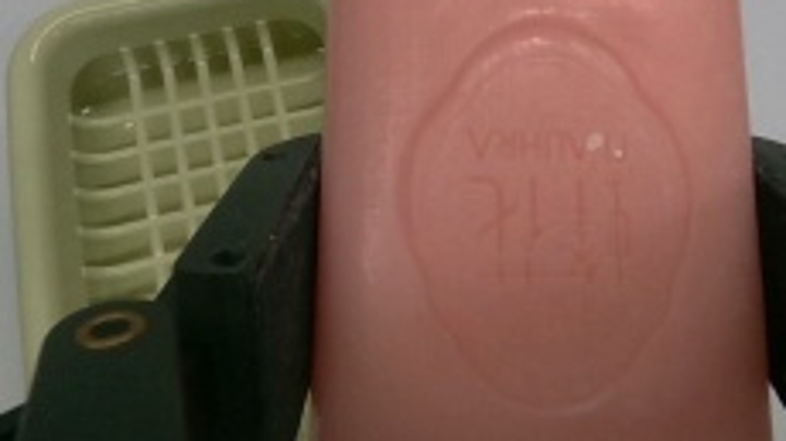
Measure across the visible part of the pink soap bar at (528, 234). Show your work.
Actual size ≈ 4.9 cm
Opposite edges: (322, 234), (753, 234)
Apparent size = 753 − 322 = 431 px
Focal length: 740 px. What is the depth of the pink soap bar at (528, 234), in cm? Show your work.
Distance = focal length × actual size / apparent size = 740 × 4.9 / 431 = 8.4 cm
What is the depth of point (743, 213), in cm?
8.4
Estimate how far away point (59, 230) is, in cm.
16.5
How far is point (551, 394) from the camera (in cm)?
7.8
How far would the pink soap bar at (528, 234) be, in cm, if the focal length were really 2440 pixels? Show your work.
Distance = focal length × actual size / apparent size = 2440 × 4.9 / 431 = 27.7 cm
